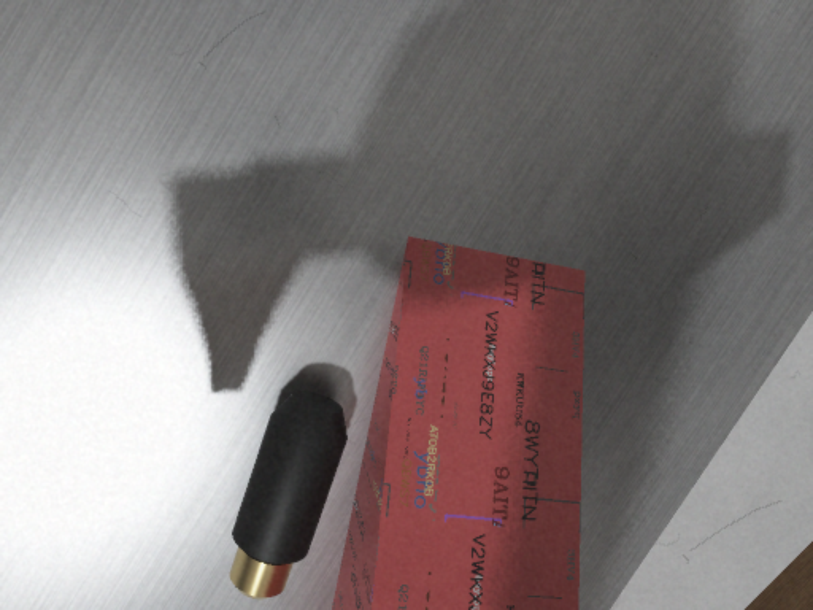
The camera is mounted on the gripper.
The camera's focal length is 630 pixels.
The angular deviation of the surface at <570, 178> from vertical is 90°.
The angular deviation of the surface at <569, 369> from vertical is 65°.
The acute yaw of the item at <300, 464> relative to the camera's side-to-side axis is 70°.
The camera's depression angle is 73°.
